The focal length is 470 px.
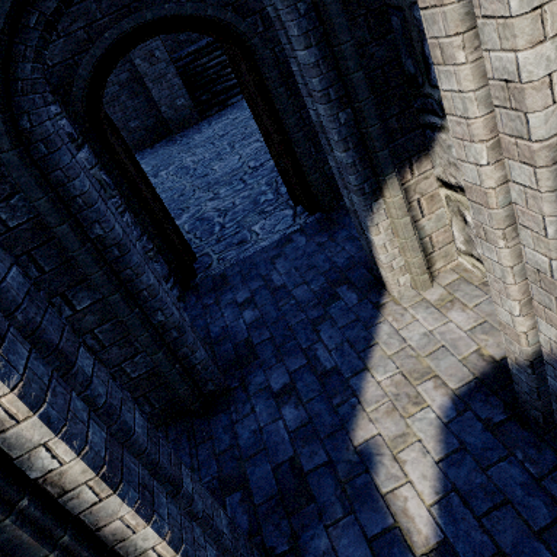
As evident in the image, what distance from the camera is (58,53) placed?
449cm

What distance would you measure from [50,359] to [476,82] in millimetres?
1815

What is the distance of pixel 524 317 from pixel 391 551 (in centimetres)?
141

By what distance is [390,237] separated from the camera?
3792 millimetres

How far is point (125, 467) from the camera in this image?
1.65 m

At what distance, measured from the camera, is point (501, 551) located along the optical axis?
2.32m

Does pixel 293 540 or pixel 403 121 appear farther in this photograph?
pixel 403 121

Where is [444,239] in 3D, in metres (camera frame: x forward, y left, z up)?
(3.96, -1.43, 0.35)

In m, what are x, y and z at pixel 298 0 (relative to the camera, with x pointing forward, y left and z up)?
(2.84, -0.13, 1.77)

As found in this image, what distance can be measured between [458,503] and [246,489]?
4.48ft

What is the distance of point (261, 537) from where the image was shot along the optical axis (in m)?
2.91

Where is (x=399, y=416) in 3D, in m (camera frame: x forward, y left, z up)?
(3.15, -0.81, -0.91)

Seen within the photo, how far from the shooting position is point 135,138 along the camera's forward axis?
14763 millimetres

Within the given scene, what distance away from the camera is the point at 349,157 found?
3.39 metres

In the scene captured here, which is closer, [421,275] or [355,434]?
[355,434]

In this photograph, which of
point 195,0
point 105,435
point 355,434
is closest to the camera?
point 105,435

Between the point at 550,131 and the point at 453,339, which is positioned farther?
the point at 453,339

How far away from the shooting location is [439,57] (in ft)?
5.55

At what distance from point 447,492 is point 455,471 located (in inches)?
5.1

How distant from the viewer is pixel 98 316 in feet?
11.2

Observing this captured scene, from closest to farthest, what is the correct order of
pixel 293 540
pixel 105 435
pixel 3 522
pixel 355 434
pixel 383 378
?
pixel 3 522 < pixel 105 435 < pixel 293 540 < pixel 355 434 < pixel 383 378

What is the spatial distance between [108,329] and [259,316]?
1.65m

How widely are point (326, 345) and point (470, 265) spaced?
4.60 feet
